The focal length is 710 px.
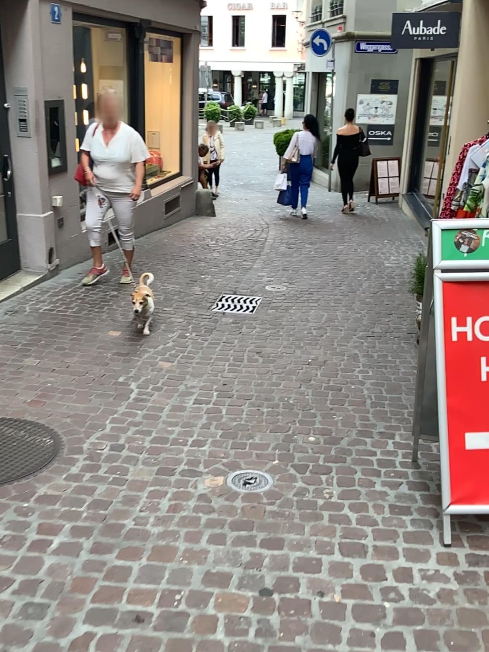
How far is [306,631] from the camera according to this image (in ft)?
7.07

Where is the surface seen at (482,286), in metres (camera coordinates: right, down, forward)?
(0.90, -0.15, 2.65)

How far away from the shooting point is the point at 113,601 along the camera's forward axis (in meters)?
2.30

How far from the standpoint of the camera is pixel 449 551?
100 inches

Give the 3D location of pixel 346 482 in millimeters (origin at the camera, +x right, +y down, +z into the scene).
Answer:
(444, 680, 3075)

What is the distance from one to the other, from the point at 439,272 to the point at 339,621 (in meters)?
1.28

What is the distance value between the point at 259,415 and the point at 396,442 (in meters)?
0.74

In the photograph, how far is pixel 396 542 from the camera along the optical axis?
261 centimetres

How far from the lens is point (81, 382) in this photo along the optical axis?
4.13 m

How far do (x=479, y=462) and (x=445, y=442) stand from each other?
15cm

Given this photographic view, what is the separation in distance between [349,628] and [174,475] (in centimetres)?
119

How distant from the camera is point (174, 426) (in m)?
3.64

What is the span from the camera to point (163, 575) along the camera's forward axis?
7.99ft

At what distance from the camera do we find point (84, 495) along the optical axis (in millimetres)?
2942

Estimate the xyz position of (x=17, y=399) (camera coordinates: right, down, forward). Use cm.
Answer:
(-124, 40, 387)

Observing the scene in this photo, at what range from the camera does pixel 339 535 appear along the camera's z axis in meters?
2.67
